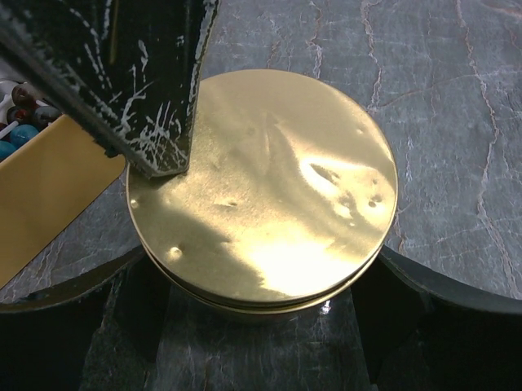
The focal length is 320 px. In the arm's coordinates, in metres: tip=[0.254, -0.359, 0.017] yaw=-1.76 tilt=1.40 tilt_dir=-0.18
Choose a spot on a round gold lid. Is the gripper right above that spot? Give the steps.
Round gold lid: at (280, 209)
Where the gripper would land: (262, 236)
Error right in the image: about 0.008 m
Error up in the image: about -0.018 m, ignoring height (the point only appears above the landing spot because of the viewpoint)
Image right, in the arm's axes = (cos(yaw), sin(yaw)) = (cos(-1.76), sin(-1.76)) = (-0.188, -0.982)
Image up, in the arm's axes = (-sin(yaw), cos(yaw)) = (0.982, -0.188)
Move = error right * image right + error up * image up = 0.008 * (-0.188, -0.982) + (-0.018) * (0.982, -0.188) = (-0.019, -0.004) m
Target = tip + move = (0.254, -0.359) + (-0.019, -0.004) = (0.235, -0.363) m
Length of the move = sqrt((-0.019)^2 + (-0.004)^2) = 0.019 m
Lined up (within 0.02 m)? 0.019 < 0.02, so yes
